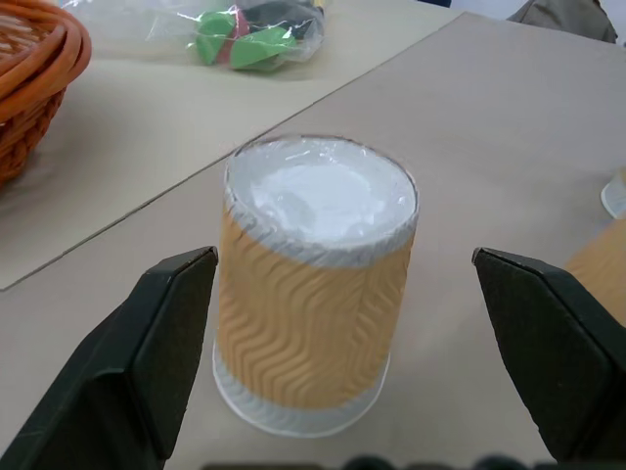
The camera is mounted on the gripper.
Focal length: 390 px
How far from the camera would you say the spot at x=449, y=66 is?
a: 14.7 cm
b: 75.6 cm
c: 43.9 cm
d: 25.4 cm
c: 43.9 cm
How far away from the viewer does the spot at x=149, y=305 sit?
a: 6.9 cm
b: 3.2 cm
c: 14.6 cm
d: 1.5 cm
a: 6.9 cm
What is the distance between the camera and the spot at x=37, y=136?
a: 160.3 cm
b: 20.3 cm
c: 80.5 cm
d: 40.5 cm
b: 20.3 cm
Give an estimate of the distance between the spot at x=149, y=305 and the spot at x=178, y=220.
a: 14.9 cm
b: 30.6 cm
a: 14.9 cm
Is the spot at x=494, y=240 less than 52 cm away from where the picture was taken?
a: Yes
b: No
a: Yes
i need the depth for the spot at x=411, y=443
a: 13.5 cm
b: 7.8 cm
a: 13.5 cm
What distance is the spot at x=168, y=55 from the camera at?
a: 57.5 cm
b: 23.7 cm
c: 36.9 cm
c: 36.9 cm
